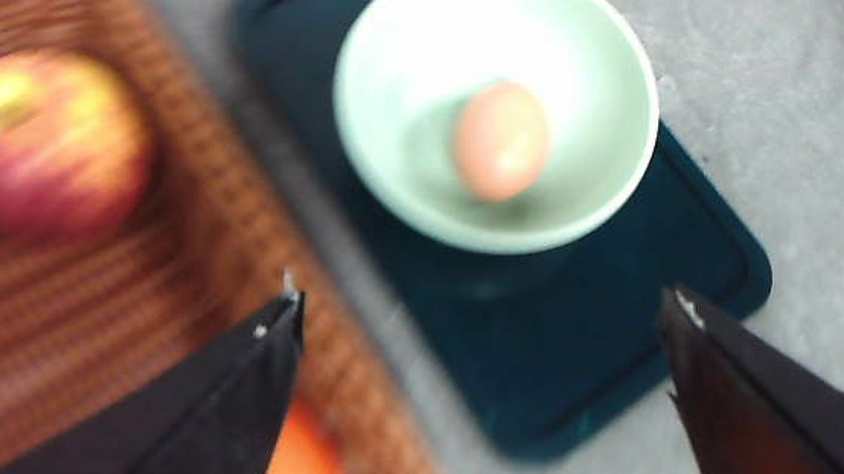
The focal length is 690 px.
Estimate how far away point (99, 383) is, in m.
0.273
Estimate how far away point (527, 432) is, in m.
0.297
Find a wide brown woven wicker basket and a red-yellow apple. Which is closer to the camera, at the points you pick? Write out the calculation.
Wide brown woven wicker basket: at (90, 319), depth ≈ 28.1 cm
Red-yellow apple: at (69, 150), depth ≈ 24.2 cm
Depths: 24.2 < 28.1
Answer: red-yellow apple
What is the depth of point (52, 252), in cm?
28.8
